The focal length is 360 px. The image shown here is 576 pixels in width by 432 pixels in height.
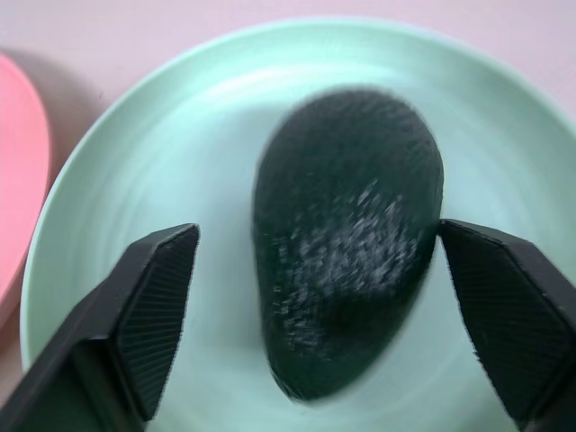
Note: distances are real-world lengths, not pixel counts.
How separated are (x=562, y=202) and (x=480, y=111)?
0.149ft

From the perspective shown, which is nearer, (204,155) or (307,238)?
(307,238)

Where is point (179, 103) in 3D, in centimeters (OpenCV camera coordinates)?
(-4.5, -4.8, 15.4)

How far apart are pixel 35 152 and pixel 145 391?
124 mm

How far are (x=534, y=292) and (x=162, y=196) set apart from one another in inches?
4.88

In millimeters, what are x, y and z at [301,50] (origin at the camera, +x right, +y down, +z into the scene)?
(8, -72, 157)

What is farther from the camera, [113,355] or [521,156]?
[521,156]

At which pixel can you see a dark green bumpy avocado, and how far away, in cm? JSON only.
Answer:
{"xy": [346, 233], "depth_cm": 8.4}

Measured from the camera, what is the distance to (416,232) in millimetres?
88

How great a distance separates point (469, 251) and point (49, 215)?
0.433 feet

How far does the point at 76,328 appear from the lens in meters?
0.057

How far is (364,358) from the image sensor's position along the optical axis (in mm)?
88

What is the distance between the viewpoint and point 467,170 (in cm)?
13.9

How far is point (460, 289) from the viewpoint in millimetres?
89

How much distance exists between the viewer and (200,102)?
0.156 m

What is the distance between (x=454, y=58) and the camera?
0.145 m

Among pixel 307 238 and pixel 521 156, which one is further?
pixel 521 156

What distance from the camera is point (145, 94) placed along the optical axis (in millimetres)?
148
